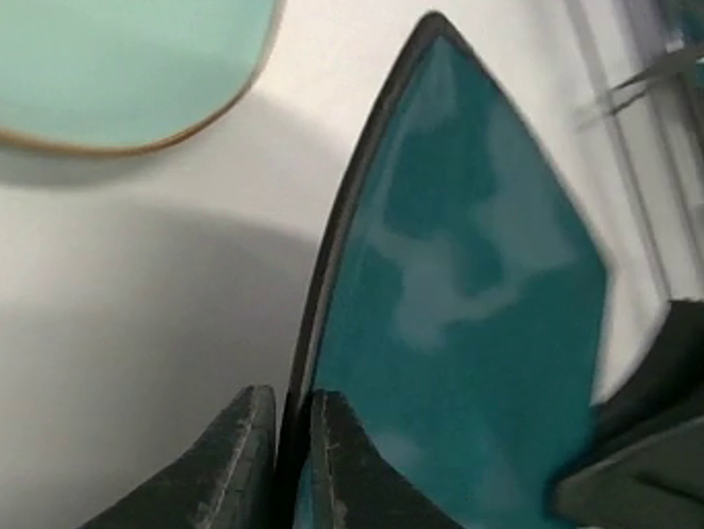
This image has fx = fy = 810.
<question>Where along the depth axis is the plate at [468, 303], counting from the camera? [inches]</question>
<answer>~7.9 in</answer>
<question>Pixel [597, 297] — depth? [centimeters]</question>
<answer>~26.8 cm</answer>
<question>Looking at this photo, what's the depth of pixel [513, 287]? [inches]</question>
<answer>~8.7 in</answer>
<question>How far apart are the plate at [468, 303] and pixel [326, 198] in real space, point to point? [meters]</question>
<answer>~0.125 m</answer>
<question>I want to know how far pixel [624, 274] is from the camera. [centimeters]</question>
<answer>~52.1 cm</answer>
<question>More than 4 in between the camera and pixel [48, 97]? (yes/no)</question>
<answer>yes</answer>
